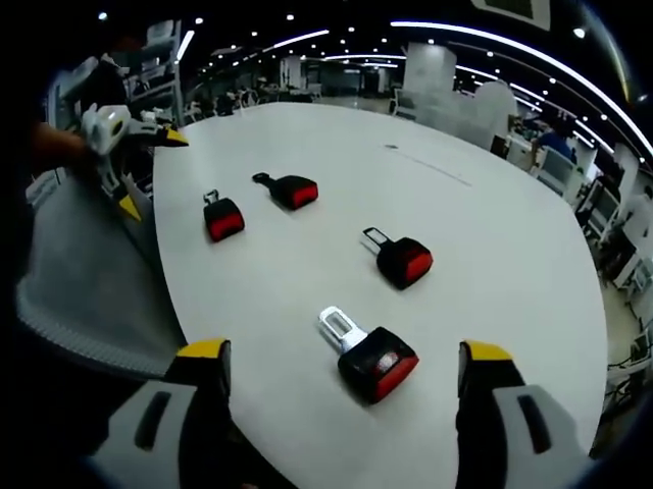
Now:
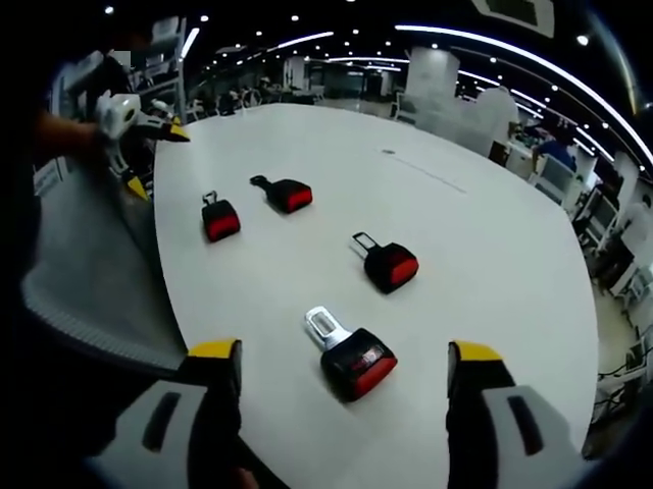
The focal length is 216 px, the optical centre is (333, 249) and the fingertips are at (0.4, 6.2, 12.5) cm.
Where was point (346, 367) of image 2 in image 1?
[366, 369]
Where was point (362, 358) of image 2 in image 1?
[383, 358]
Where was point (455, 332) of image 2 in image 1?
[468, 330]
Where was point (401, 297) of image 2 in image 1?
[416, 293]
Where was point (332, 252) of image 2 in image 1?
[341, 249]
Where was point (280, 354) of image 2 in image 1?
[292, 357]
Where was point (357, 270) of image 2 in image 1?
[369, 266]
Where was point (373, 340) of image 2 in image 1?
[394, 339]
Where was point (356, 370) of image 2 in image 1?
[378, 371]
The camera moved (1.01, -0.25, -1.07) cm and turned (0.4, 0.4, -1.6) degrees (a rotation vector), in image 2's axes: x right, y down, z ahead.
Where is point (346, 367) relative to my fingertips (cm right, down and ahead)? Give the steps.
Match in image 1: (366, 369)
Lens distortion: too large to triangulate
Estimated depth ≈ 14.2 cm
Right of the camera ≈ 0.9 cm
Down from the camera ≈ 8.7 cm
Offset = (right, down, depth) − fingertips = (0.9, 8.7, 14.2) − (0.4, 6.2, 12.5) = (0.5, 2.5, 1.7) cm
Between the fingers? no
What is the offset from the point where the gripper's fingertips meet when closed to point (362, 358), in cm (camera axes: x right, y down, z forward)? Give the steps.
Match in image 1: (383, 358)
Lens distortion: large, but it mostly cancels out here
With the camera's turn undone = (383, 358) rotated by (-0.4, -0.4, 1.6) degrees = (379, 361)
Shift in x = 379 − 362 = 17 px
Pixels from centre = 379 − 333 = 46 px
Depth = (focal length × move right − pixels from centre × move ahead) ÷ shift = (216 × 1.01 − 46 × (-1.07)) ÷ 17 = (218.16 − (-49.22)) ÷ 17 = 267.38 ÷ 17 = 15.7 cm
Right of the camera ≈ 2.3 cm
Down from the camera ≈ 8.7 cm
Offset = (right, down, depth) − fingertips = (2.3, 8.7, 15.7) − (0.4, 6.2, 12.5) = (1.9, 2.5, 3.2) cm
Between the fingers? no
